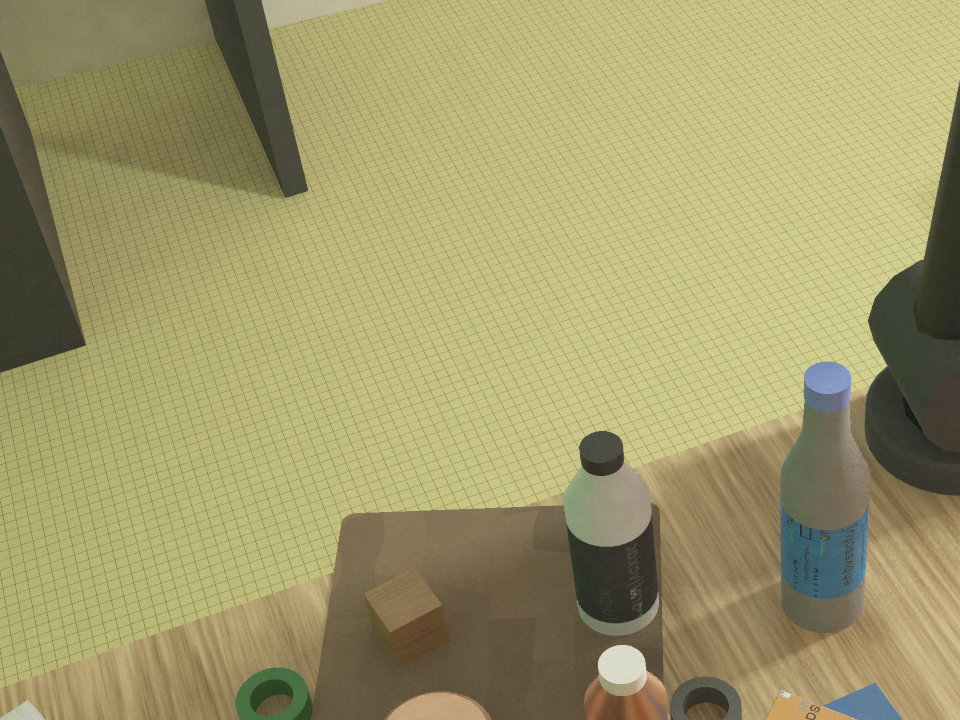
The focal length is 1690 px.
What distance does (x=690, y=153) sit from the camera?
9.436ft

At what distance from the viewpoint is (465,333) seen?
2.618 metres

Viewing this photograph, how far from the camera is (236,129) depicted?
3.098 meters

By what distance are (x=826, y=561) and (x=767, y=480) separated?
0.174 meters

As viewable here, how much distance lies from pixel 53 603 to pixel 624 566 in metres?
1.342

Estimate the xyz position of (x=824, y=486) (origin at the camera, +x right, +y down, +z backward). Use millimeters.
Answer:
(229, 84, -1123)

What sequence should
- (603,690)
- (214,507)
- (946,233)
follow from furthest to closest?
1. (214,507)
2. (946,233)
3. (603,690)

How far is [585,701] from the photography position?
109.3 cm

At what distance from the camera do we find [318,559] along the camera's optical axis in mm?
2322

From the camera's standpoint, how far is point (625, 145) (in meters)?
2.915

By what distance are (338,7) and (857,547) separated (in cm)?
239.0

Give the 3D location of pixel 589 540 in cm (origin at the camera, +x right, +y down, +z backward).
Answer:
(7.6, 12.6, -117.3)

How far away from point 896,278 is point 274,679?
55.8cm

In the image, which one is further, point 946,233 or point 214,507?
point 214,507

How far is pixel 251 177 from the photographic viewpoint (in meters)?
2.984

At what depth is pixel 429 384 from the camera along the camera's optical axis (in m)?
2.545

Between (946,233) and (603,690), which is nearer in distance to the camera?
(603,690)

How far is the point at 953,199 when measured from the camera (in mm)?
1164

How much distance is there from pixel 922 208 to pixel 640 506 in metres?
1.678

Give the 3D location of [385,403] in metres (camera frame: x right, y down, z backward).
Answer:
(-0.142, 0.065, -2.528)

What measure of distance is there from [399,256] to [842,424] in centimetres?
172.8

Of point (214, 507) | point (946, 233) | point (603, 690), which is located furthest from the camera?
point (214, 507)

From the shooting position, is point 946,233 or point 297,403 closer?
point 946,233
